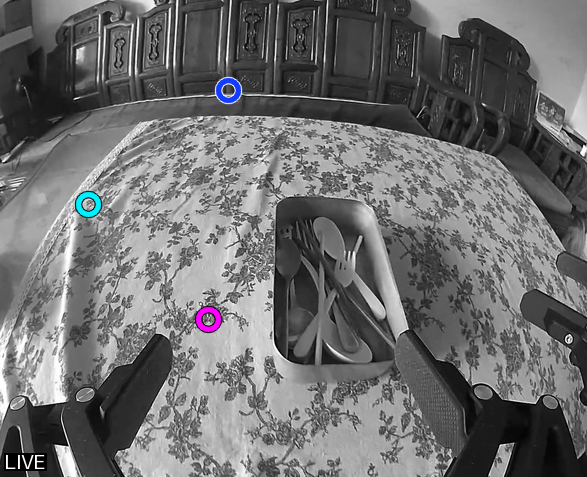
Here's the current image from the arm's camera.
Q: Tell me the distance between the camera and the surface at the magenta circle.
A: 10.9 inches
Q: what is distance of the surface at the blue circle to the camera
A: 45.8 inches
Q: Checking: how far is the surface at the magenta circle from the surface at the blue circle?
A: 47.4 inches
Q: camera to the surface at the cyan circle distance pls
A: 15.5 inches
